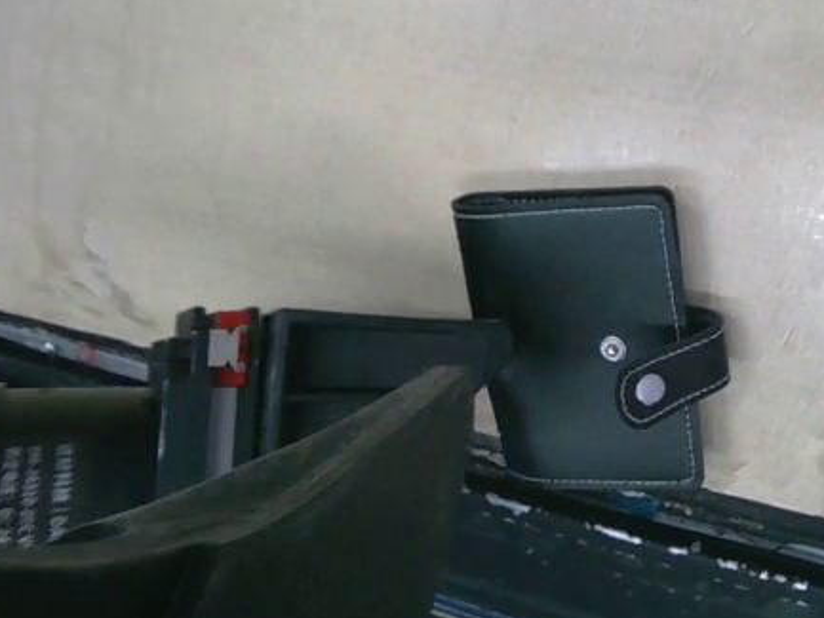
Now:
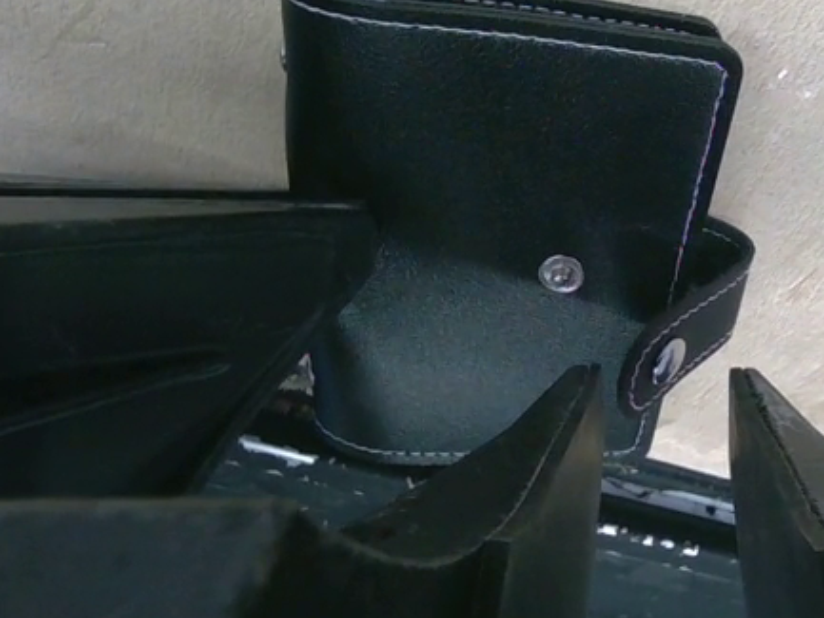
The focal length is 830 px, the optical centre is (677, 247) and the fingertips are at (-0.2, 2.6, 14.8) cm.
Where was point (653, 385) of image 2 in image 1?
[646, 407]
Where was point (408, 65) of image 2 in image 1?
[509, 238]
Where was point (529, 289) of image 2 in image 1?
[598, 361]
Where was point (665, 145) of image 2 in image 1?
[640, 251]
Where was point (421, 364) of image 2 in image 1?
[553, 419]
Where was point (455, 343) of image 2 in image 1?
[567, 403]
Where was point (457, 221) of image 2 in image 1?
[554, 326]
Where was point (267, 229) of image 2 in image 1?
[445, 327]
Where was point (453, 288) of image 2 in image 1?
[561, 367]
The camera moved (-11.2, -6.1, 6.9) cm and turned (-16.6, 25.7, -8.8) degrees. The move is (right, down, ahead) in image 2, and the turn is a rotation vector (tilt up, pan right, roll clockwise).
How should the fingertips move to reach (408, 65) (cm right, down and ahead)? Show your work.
In image 1: (509, 238)
Lens distortion: small
Without the rotation = (509, 238) rotated by (16.6, -25.7, 8.8) degrees = (48, -116)
Parallax in x = 48 - 408 = -360 px
Pixels from centre = 48 - 677 = -629 px
Depth = (focal length · move right - pixels from centre · move ahead) / parallax = (830 · (-11.2) - (-629) · 6.9) / (-360) = (-9296 - (-4340.1)) / (-360) = -4955.9 / (-360) = 13.8 cm
Right of the camera = (x - centre x) · depth / focal length = (408 - 677) · 13.8 / 830 = -4.5 cm
Down from the camera = (y - centre y) · depth / focal length = (65 - 247) · 13.8 / 830 = -3.0 cm
Offset = (right, down, depth) - fingertips = (-4.5, -3.0, 13.8) - (-0.2, 2.6, 14.8) = (-4.3, -5.6, -1.0) cm
Between the fingers? no
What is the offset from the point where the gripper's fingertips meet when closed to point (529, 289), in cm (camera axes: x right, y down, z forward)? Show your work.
In image 1: (598, 361)
Lens distortion: small
Without the rotation = (598, 361) rotated by (16.6, -25.7, 8.8) degrees = (173, 65)
Parallax in x = 173 - 529 = -356 px
Pixels from centre = 173 - 677 = -504 px
Depth = (focal length · move right - pixels from centre · move ahead) / parallax = (830 · (-11.2) - (-504) · 6.9) / (-356) = (-9296 - (-3477.6)) / (-356) = -5818.4 / (-356) = 16.3 cm
Right of the camera = (x - centre x) · depth / focal length = (529 - 677) · 16.3 / 830 = -2.9 cm
Down from the camera = (y - centre y) · depth / focal length = (289 - 247) · 16.3 / 830 = 0.8 cm
Offset = (right, down, depth) - fingertips = (-2.9, 0.8, 16.3) - (-0.2, 2.6, 14.8) = (-2.7, -1.8, 1.5) cm
Between the fingers? no
